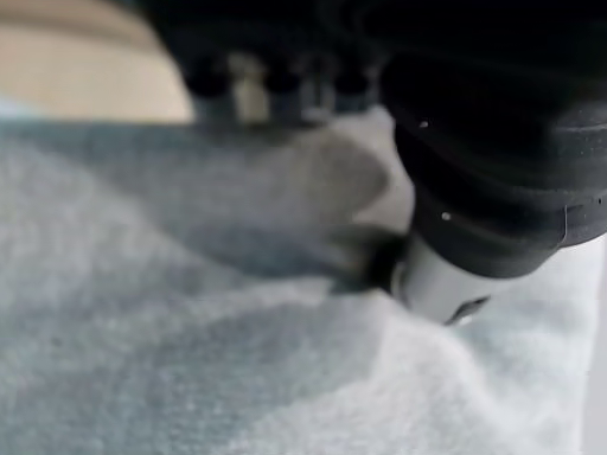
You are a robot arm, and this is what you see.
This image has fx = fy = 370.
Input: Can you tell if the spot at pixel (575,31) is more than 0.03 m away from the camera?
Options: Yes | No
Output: Yes
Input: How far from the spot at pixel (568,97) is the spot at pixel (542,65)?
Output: 0.007 m
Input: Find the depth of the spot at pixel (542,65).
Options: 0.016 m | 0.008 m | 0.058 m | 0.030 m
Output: 0.058 m
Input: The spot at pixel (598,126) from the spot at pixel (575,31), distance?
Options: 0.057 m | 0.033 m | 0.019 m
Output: 0.019 m
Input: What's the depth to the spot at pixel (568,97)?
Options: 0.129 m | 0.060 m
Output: 0.060 m
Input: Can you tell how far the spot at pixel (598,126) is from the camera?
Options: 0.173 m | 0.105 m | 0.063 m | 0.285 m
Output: 0.063 m
